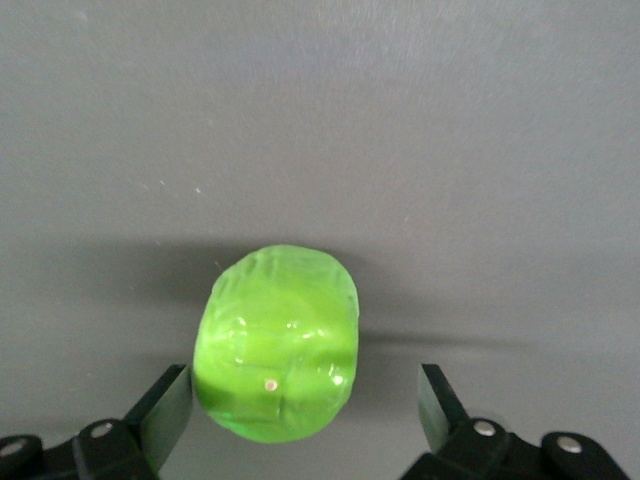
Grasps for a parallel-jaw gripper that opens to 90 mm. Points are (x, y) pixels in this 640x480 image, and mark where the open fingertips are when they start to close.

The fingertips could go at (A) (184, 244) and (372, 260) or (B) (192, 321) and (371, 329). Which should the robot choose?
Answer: B

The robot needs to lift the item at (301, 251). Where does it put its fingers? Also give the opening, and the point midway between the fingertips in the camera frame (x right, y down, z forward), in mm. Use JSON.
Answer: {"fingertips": [[181, 316], [381, 337]], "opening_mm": 78, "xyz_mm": [-16, 33, 150]}

